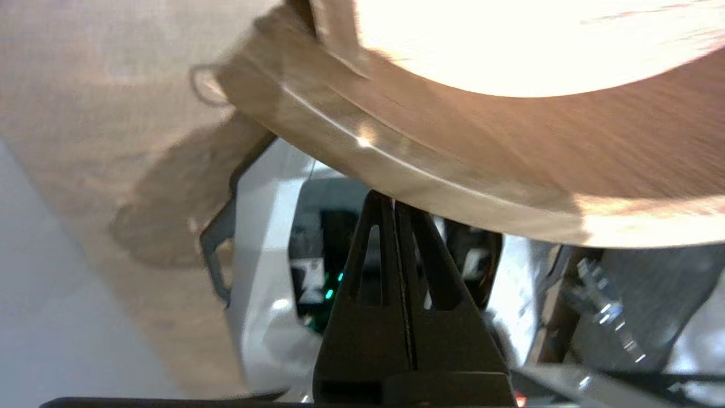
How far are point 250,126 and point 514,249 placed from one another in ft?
1.749

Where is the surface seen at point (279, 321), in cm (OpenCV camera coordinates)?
(-14.6, 19.5, 64.3)

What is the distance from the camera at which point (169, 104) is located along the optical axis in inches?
26.90

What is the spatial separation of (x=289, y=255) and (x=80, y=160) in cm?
48.9

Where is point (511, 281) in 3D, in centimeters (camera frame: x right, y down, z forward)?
(25.7, 12.5, 63.7)

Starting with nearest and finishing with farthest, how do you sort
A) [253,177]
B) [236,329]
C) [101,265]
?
[253,177]
[236,329]
[101,265]

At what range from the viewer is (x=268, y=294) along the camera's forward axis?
2.002 feet

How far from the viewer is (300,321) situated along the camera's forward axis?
670mm

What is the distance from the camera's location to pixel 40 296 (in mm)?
738

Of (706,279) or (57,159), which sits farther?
(57,159)

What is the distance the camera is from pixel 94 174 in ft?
2.467

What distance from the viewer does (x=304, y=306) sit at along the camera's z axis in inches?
27.48

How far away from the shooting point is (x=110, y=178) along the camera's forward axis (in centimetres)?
76.2

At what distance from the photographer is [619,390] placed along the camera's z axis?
0.298m

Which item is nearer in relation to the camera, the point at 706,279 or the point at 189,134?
the point at 706,279

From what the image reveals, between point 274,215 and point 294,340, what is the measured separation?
27.0 centimetres

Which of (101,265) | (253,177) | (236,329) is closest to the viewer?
(253,177)

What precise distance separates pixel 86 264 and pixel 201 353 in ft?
1.367

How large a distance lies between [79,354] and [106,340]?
7.6 centimetres

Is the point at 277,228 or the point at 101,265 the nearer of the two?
the point at 277,228

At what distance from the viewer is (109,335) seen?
2.968 ft

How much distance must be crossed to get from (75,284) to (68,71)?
0.465m

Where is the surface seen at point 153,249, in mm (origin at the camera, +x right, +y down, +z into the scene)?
(-495, 94, 868)
